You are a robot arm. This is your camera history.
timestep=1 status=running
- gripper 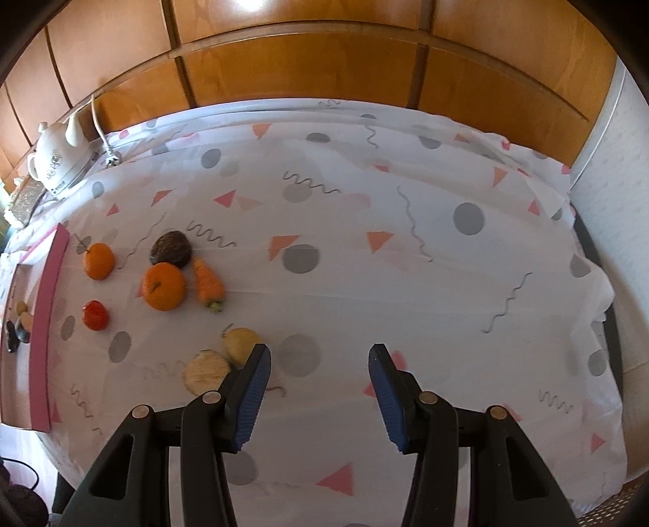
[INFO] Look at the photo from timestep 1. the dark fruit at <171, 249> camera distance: 19.2 centimetres
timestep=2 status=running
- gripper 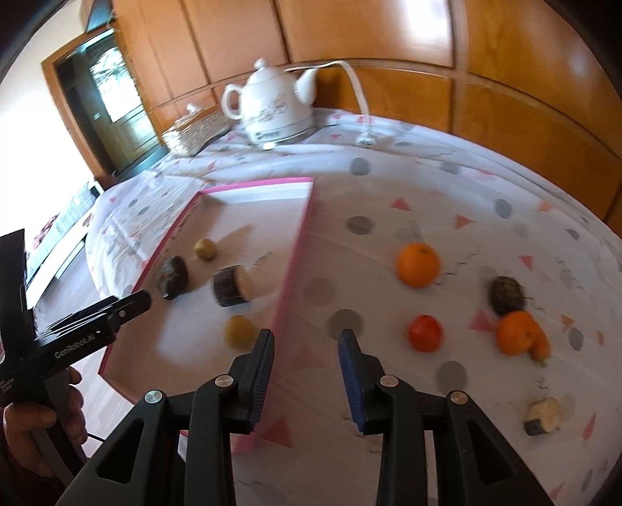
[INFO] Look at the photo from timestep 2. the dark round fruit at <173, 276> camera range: 22.8 centimetres
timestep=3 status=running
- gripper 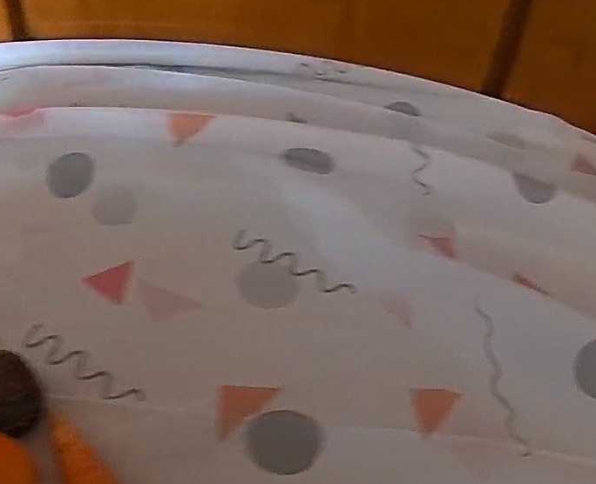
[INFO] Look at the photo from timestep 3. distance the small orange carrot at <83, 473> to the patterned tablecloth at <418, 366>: 15.4 centimetres
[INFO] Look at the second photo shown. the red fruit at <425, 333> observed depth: 16.0 centimetres
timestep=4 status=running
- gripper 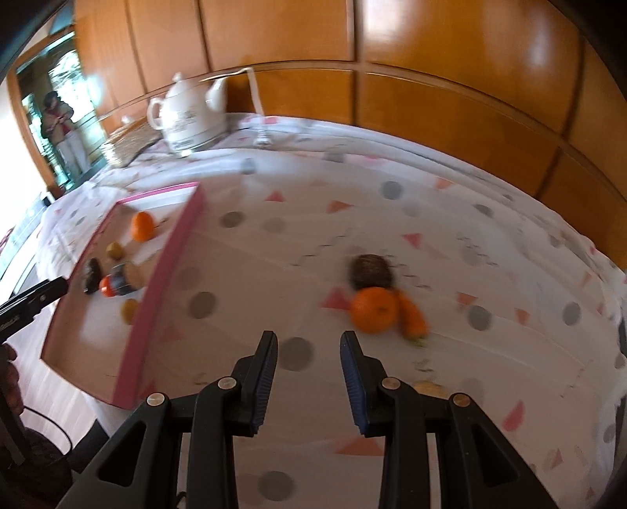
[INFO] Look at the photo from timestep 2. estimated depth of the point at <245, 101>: 38.0 centimetres
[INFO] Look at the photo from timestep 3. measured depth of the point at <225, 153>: 30.3 centimetres
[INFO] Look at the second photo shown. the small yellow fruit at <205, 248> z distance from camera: 25.5 centimetres
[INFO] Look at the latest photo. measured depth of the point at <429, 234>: 26.6 centimetres
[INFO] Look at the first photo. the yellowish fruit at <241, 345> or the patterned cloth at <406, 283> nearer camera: the yellowish fruit
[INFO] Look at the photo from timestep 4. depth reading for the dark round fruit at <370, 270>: 21.4 centimetres
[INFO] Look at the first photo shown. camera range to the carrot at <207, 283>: 18.1 centimetres
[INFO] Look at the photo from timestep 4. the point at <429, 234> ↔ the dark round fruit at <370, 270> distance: 11.4 centimetres
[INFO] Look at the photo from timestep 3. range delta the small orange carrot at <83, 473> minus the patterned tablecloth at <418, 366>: -6.9 centimetres
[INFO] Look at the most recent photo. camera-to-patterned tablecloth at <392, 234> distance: 26.8 centimetres
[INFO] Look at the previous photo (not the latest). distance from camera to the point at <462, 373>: 24.1 centimetres
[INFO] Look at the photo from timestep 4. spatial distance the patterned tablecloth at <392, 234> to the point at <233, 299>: 19.0 centimetres
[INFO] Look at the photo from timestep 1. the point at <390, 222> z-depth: 22.2 centimetres
